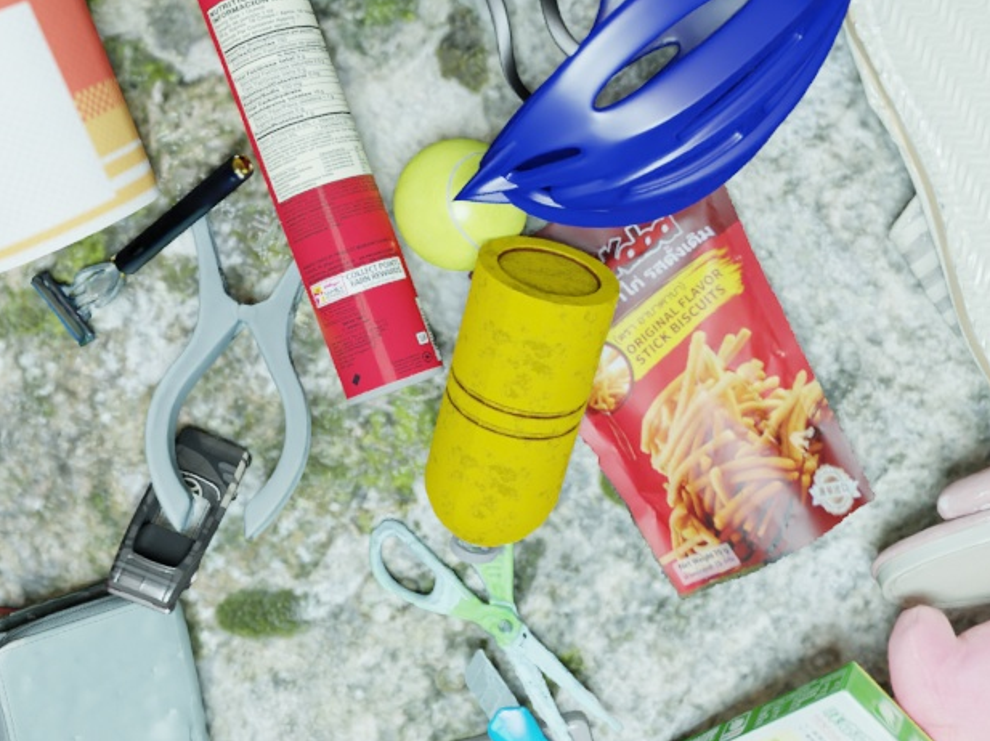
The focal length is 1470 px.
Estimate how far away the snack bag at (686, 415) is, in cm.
76.8
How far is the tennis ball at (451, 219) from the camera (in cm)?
72.5
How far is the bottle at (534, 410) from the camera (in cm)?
72.6
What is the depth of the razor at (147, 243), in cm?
72.3
